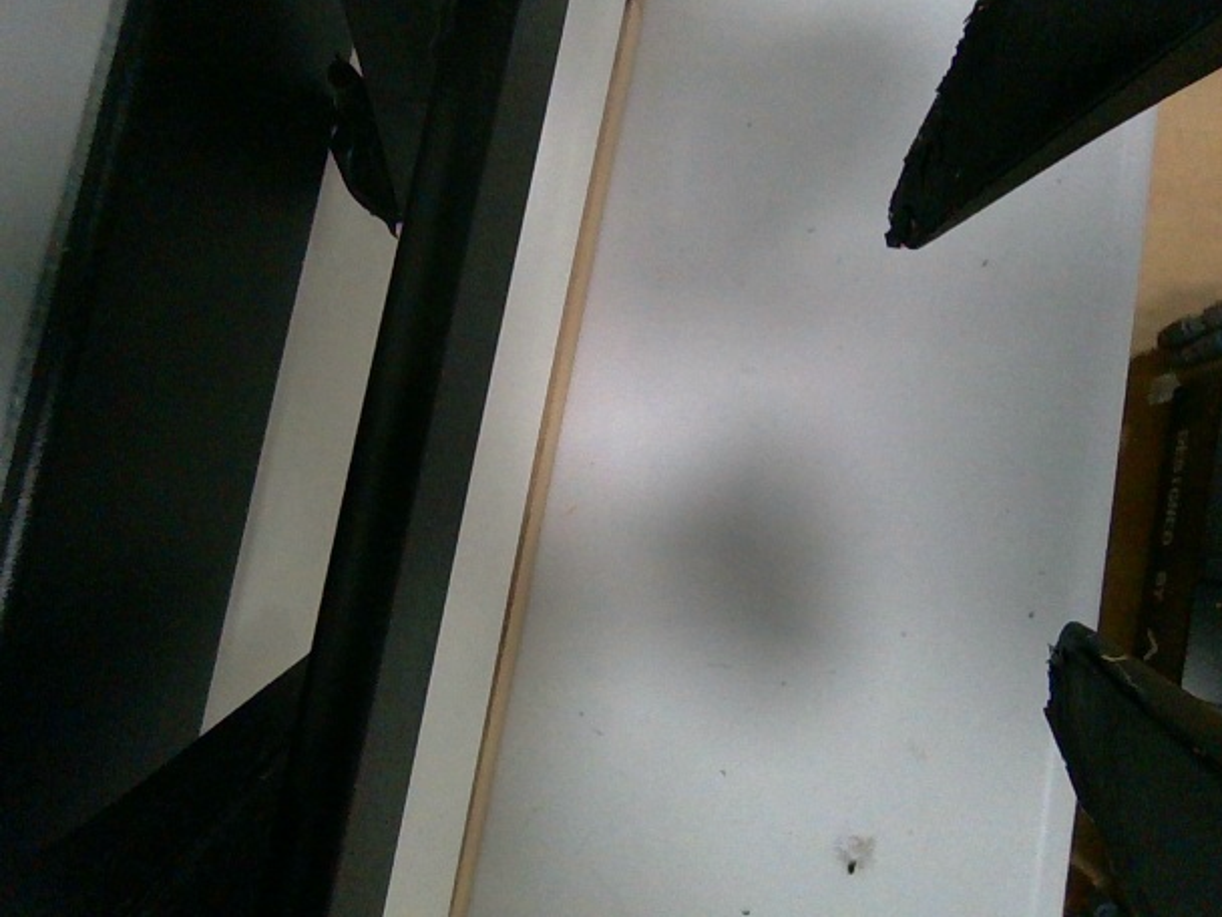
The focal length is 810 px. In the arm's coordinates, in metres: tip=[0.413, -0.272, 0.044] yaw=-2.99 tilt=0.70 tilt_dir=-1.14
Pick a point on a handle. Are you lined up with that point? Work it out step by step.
Handle: pixel (433, 437)
Spot straight below the gripper: (771, 586)
Gap right in the image ≈ -0.019 m
Gap up in the image ≈ 0.016 m
Image right, in the arm's axes = (cos(yaw), sin(yaw)) = (cos(-2.99), sin(-2.99)) = (-0.989, -0.151)
Image up, in the arm's axes = (-sin(yaw), cos(yaw)) = (0.151, -0.989)
Move = gap right * image right + gap up * image up = -0.019 * (-0.989, -0.151) + 0.016 * (0.151, -0.989) = (0.021, -0.013) m
Target = tip + move = (0.413, -0.272) + (0.021, -0.013) = (0.434, -0.285) m
Distance to move = sqrt(0.021^2 + (-0.013)^2) = 0.025 m
Lined up (within 0.02 m)? 0.025 >= 0.02, so no
